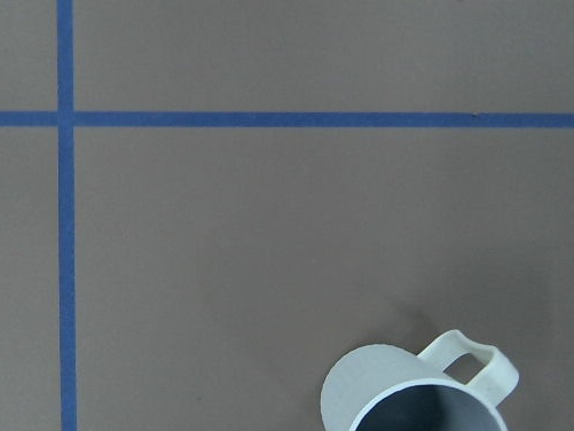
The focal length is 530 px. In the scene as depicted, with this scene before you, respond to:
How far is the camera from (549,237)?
1.184 ft

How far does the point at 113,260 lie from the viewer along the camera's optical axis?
0.34 meters

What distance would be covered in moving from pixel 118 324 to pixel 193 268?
0.06 meters

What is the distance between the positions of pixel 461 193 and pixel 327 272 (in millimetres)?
103

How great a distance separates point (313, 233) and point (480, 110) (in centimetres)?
13.7

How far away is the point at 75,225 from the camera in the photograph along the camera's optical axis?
13.16 inches

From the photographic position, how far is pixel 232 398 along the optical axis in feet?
1.11

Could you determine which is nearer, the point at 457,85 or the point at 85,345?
the point at 85,345

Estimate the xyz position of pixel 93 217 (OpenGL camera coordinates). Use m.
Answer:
(-0.123, -0.001, -0.335)

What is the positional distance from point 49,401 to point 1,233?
0.364 feet

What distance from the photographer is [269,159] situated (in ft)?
1.14

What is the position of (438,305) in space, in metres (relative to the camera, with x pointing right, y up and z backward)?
(0.100, -0.059, -0.352)

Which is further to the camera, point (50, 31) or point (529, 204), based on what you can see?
point (529, 204)

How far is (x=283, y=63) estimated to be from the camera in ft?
1.15

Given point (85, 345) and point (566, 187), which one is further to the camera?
point (566, 187)

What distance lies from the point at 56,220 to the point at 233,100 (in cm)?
13.6

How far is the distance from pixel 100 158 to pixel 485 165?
25.0 cm

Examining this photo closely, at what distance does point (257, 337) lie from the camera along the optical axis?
1.119 ft

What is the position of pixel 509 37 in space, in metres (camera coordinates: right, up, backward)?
(0.147, 0.118, -0.364)

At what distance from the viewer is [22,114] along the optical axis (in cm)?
33.3

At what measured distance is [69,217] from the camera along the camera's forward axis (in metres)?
0.33
